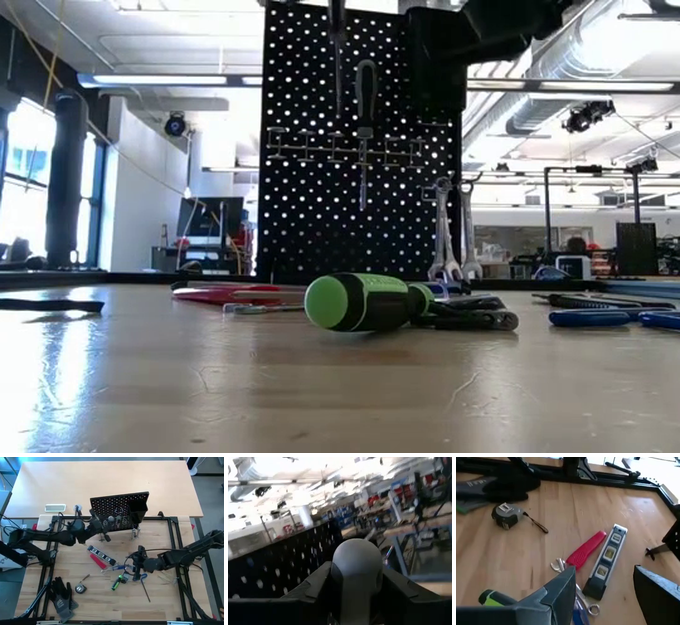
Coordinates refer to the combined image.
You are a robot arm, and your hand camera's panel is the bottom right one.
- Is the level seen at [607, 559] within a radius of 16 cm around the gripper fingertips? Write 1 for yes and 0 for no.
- 0
